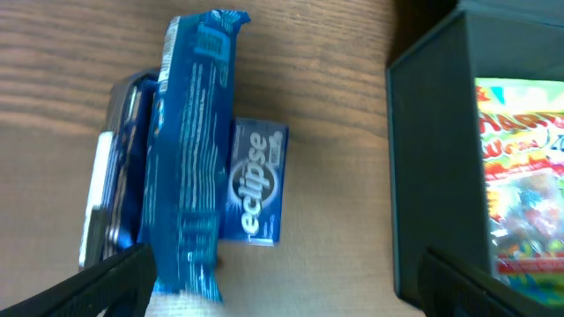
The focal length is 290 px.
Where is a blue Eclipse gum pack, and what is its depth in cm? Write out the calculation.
Position in the image: (259, 136)
Endpoints: (249, 243), (261, 121)
Span in pixels = sqrt((261 - 249)^2 + (243 - 121)^2) = 123 px
True span ≈ 7.8 cm
Distance from the camera = focal length * true span / span in pixels = 290 * 7.8 / 123 = 18.4 cm
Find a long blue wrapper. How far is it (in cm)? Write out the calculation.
Position in the image: (187, 175)
Endpoints: (148, 148), (227, 156)
Span in pixels = sqrt((227 - 148)^2 + (156 - 148)^2) = 79 px
True span ≈ 4.4 cm
Distance from the camera = focal length * true span / span in pixels = 290 * 4.4 / 79 = 16.2 cm
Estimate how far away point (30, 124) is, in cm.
18.1
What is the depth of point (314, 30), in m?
0.234
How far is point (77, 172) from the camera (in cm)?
18.2
